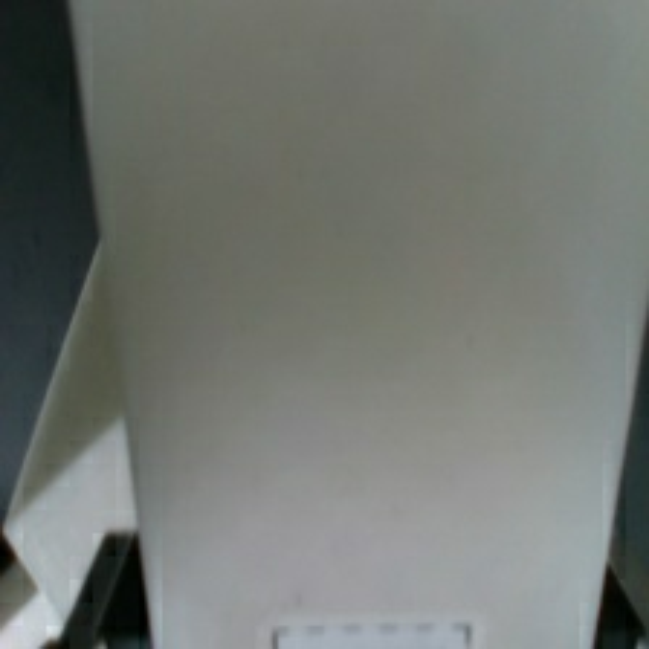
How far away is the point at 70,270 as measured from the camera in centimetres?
20.8

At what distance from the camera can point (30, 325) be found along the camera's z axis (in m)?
0.210

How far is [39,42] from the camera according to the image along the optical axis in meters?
0.184

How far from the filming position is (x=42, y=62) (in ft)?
0.610

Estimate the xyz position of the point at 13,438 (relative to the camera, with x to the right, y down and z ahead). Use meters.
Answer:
(-0.152, 0.032, 0.220)

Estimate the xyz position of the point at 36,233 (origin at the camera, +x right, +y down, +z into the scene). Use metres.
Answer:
(-0.128, -0.021, 0.201)

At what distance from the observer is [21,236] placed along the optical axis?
7.87 inches

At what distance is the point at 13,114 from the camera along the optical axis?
7.41 inches

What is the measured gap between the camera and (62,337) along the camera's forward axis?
21.3cm

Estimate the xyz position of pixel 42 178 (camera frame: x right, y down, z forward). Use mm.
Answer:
(-123, -34, 196)

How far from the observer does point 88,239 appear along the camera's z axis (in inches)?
8.12

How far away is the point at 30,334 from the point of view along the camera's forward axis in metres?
0.211
